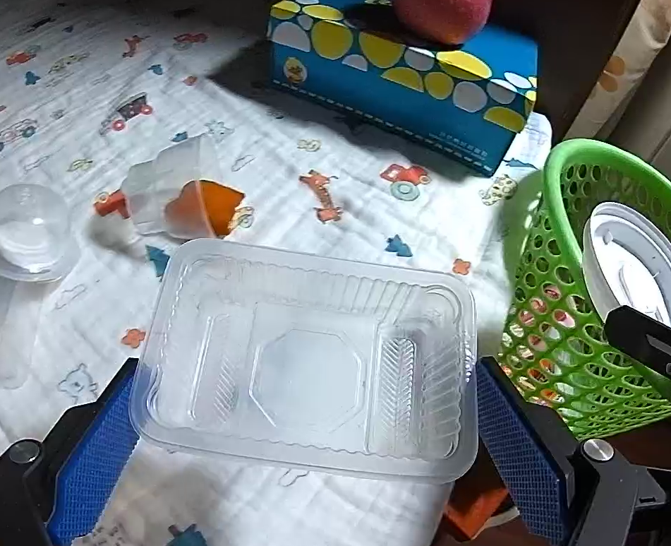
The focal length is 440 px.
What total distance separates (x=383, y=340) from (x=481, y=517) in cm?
45.8

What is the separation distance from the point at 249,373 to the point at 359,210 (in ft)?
0.639

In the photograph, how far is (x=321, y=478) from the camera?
0.192 metres

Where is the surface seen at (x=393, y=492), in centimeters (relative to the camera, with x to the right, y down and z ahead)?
(2.9, 10.7, 19.2)

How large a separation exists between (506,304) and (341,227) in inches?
4.75

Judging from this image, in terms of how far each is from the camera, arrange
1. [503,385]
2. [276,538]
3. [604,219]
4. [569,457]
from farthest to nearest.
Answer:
1. [604,219]
2. [276,538]
3. [503,385]
4. [569,457]

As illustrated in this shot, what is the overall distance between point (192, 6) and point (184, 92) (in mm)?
214

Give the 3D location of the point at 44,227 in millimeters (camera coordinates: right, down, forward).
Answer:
(-166, -24, 207)

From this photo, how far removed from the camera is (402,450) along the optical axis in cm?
11.1

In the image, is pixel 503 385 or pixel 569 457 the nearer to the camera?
pixel 569 457

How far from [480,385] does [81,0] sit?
0.648 m

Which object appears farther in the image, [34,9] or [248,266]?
[34,9]

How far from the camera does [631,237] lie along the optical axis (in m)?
0.202

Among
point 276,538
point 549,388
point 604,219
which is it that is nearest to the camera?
point 276,538

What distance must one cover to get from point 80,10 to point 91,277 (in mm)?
435

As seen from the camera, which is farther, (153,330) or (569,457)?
(153,330)

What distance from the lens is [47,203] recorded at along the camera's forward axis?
0.210 m

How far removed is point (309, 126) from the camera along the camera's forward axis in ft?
1.132

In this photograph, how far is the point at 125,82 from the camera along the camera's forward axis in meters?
0.341

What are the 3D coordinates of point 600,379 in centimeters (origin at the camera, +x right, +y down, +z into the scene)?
(17.6, 7.3, 24.3)

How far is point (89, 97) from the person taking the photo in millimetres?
321

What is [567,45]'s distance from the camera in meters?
0.353

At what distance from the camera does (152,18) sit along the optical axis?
1.392 ft
